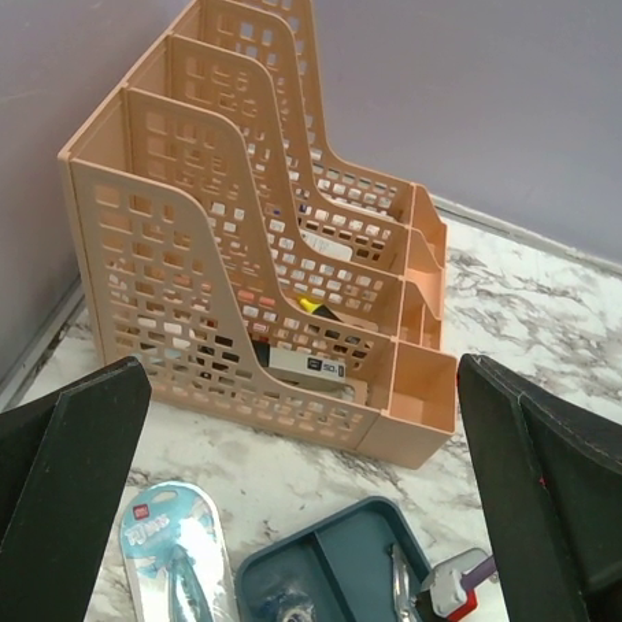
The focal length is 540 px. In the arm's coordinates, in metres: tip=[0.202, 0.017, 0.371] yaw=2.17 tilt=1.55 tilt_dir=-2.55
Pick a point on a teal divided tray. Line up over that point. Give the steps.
Teal divided tray: at (337, 561)
Where the gripper would land: (221, 600)
Offset right in the picture ≈ 0.096 m
Offset up in the picture ≈ 0.034 m
Picture right, in the arm's axes = (cos(yaw), sin(yaw)) = (cos(2.17), sin(2.17)) = (-0.564, 0.826)
Picture up, in the arm's axes = (-sin(yaw), cos(yaw)) = (-0.826, -0.564)
Move = offset right * picture right + offset up * picture up = 0.096 * (-0.564, 0.826) + 0.034 * (-0.826, -0.564) = (-0.082, 0.060) m
Target = tip + move = (0.202, 0.017) + (-0.082, 0.060) = (0.120, 0.077) m
Distance to move = sqrt((-0.082)^2 + 0.060^2) = 0.102 m
Lined up before the move (within 0.02 m)? 0.102 >= 0.02, so no
